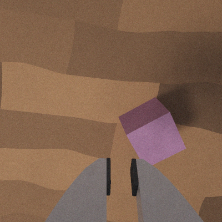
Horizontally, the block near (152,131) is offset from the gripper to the right.
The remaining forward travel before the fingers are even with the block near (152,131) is 7.0 cm.
